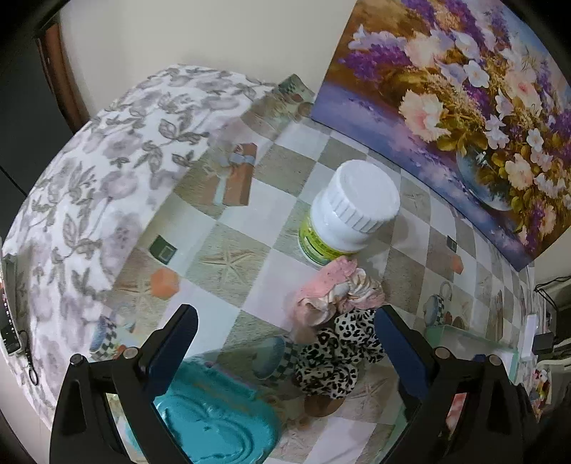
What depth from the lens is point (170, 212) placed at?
19.5 centimetres

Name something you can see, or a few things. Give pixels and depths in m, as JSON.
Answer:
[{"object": "teal box", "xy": [214, 421], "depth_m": 0.081}]

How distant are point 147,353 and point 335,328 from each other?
149mm

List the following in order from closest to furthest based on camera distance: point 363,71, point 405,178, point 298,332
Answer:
point 298,332, point 363,71, point 405,178

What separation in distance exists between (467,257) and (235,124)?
394 millimetres

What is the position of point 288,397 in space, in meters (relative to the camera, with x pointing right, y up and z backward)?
(0.004, -0.139, -0.165)

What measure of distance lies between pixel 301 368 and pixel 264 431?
8.8 centimetres

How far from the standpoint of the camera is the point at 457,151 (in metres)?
0.230

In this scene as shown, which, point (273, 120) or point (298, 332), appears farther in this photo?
point (273, 120)

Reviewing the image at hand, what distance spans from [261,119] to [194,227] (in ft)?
0.586

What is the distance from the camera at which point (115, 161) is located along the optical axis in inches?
8.62

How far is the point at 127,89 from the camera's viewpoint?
0.928 feet

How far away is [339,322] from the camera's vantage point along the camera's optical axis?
6.90 inches

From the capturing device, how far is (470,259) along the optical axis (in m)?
0.259

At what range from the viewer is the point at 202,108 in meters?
0.275

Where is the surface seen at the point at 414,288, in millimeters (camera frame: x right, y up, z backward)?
(156, -52, -225)

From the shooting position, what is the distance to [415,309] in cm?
21.6

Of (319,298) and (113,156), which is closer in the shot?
(319,298)
